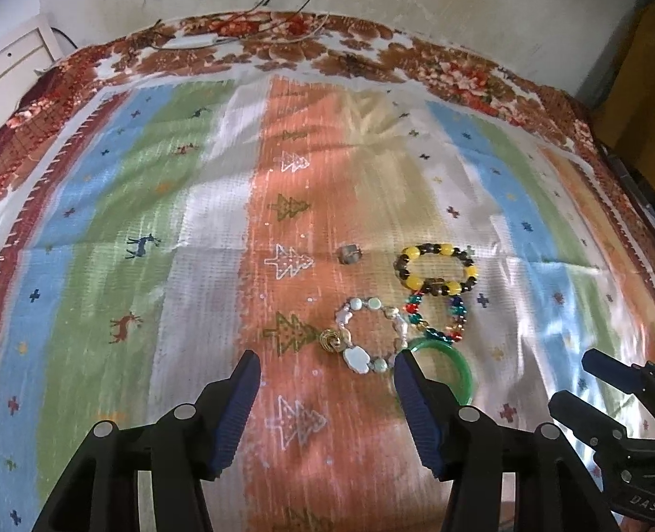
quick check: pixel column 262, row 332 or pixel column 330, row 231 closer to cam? pixel column 262, row 332
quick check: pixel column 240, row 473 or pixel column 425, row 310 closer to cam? pixel column 240, row 473
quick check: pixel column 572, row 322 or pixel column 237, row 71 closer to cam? pixel column 572, row 322
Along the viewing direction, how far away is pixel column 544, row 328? roughly 10.4 inches
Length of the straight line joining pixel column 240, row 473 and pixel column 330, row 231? roughly 8.8 inches
